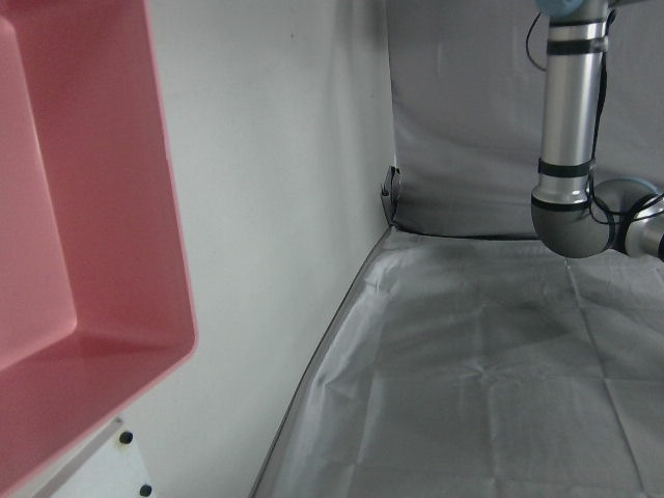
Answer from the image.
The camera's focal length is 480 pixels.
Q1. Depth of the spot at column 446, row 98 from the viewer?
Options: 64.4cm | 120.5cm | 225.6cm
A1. 120.5cm

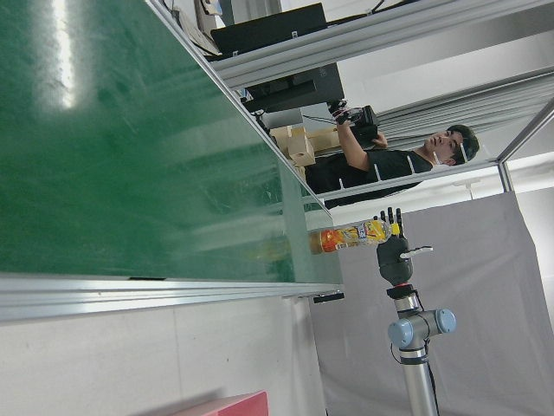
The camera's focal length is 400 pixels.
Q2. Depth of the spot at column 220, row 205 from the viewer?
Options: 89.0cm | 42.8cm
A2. 42.8cm

